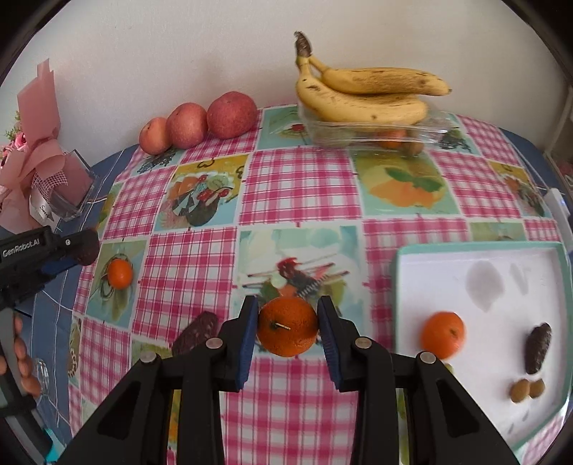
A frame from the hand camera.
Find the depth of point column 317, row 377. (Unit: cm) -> 15.0 centimetres or so.
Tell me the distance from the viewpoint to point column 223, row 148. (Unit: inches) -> That's 11.6 inches.
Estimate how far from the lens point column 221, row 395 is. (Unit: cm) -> 15.2 centimetres.
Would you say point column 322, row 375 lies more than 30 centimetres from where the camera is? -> no
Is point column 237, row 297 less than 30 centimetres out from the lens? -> yes
